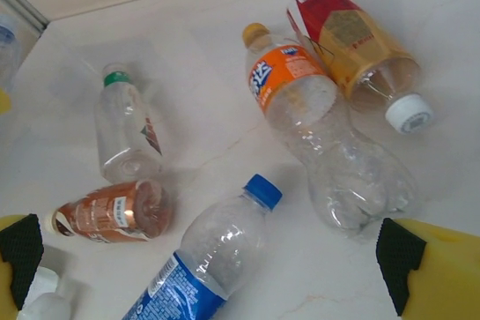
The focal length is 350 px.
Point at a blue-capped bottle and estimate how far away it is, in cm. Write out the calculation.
Pixel: (215, 261)
Edges: (182, 241), (242, 285)
Apparent size = sqrt((242 - 182)^2 + (285 - 241)^2) = 74 px
True size ≈ 6.0 cm
Depth = focal length * true size / apparent size = 350 * 6.0 / 74 = 28.4 cm
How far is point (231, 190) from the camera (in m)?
0.347
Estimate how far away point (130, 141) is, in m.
0.362
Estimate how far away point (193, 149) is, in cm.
40.1
